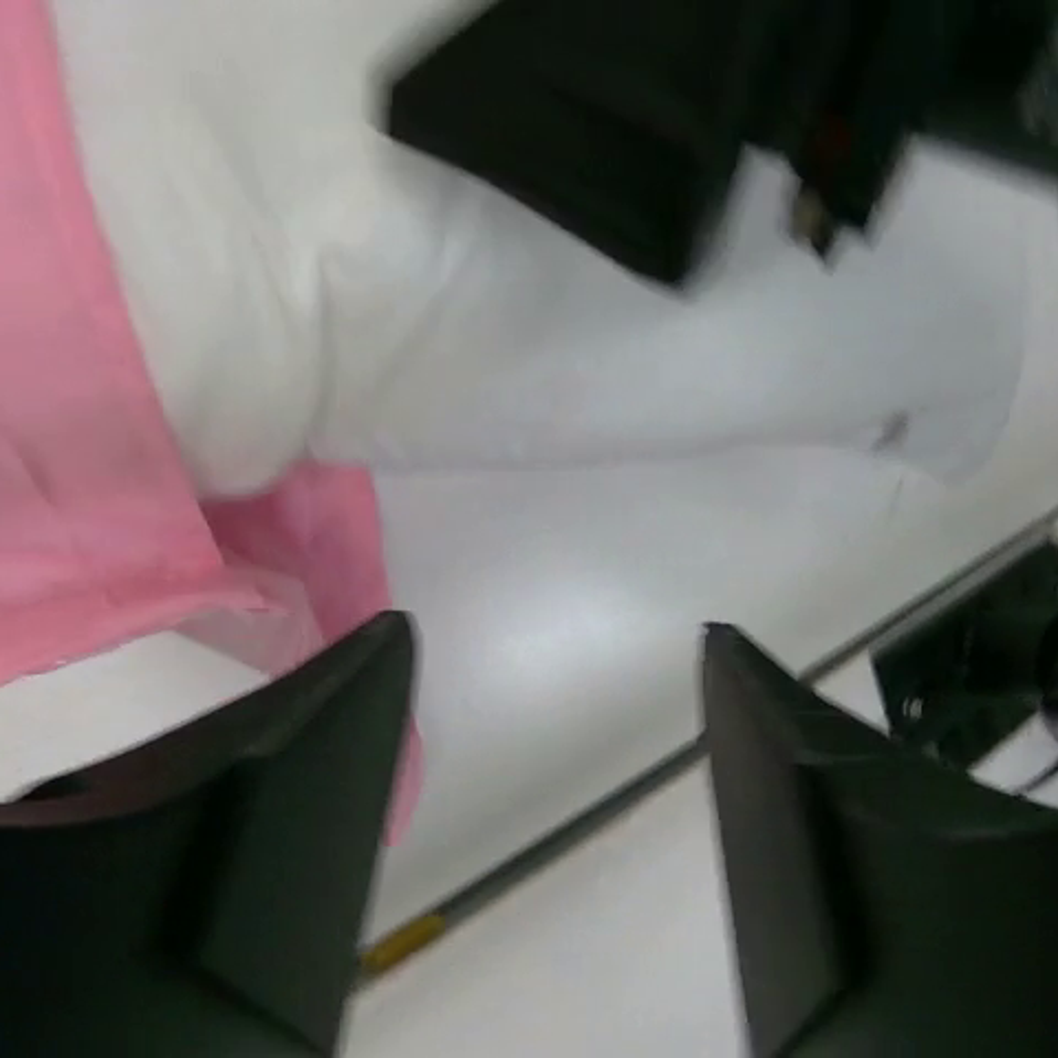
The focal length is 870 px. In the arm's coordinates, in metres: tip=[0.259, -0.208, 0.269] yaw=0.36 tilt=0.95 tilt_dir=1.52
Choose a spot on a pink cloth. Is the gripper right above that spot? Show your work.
Pink cloth: at (45, 530)
Going straight down, the gripper lands at: (284, 554)
Gap right in the image ≈ -0.082 m
Gap up in the image ≈ 0.015 m
Image right, in the arm's axes = (cos(yaw), sin(yaw)) = (cos(0.36), sin(0.36)) = (0.936, 0.352)
Image up, in the arm's axes = (-sin(yaw), cos(yaw)) = (-0.352, 0.936)
Move = gap right × image right + gap up × image up = -0.082 × (0.936, 0.352) + 0.015 × (-0.352, 0.936) = (-0.082, -0.015) m
Target = tip + move = (0.259, -0.208) + (-0.082, -0.015) = (0.177, -0.223) m
Distance to move = √((-0.082)² + (-0.015)²) = 0.083 m
Lined up (within 0.02 m)? 0.083 ≥ 0.02, so no
